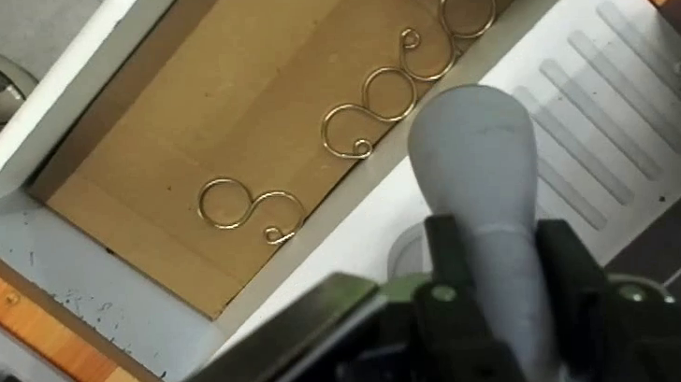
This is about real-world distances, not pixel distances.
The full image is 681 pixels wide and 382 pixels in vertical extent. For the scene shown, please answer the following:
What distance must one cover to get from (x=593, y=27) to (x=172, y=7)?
0.247 m

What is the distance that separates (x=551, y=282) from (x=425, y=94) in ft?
1.038

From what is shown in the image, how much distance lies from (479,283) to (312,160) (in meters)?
0.325

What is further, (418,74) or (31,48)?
(31,48)

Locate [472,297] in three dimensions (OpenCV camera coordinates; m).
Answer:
(0.024, 0.020, 0.125)

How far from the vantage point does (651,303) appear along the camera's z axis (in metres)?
0.121

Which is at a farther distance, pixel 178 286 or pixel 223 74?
pixel 178 286

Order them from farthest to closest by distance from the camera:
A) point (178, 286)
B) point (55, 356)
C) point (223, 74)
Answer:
point (178, 286), point (223, 74), point (55, 356)

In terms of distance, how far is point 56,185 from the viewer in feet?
1.511

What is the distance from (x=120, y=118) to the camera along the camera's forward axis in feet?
1.469

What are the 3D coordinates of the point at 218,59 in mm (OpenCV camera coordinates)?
(-76, -83, 438)

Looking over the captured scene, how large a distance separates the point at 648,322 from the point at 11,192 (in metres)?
0.428

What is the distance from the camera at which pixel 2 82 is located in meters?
0.945

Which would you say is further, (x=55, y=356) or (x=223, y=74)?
(x=223, y=74)

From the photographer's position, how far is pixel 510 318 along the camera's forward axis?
139mm

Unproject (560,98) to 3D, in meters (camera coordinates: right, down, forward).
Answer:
(0.112, -0.047, 0.339)

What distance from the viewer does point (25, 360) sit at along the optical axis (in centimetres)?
38.8

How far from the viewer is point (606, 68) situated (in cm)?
33.3

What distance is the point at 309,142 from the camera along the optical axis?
18.17 inches

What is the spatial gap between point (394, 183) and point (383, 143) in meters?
0.100

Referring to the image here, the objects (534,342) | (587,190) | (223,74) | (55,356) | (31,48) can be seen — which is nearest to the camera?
(534,342)

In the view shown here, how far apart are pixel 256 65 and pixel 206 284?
0.160m

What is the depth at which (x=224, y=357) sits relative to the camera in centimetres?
10.8
